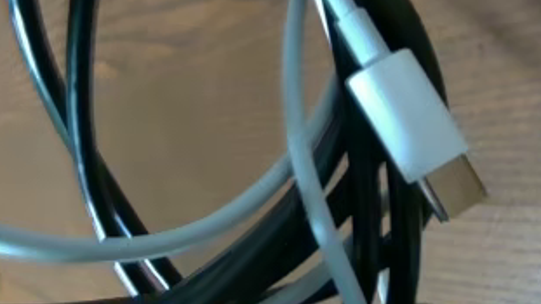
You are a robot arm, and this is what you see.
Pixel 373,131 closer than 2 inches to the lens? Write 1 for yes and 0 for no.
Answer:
0
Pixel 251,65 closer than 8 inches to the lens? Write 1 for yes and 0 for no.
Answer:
0
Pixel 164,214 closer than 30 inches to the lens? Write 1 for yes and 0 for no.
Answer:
1
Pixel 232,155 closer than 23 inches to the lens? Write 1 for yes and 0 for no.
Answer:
1
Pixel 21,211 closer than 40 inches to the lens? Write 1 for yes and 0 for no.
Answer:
1
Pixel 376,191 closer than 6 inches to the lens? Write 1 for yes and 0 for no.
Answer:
1
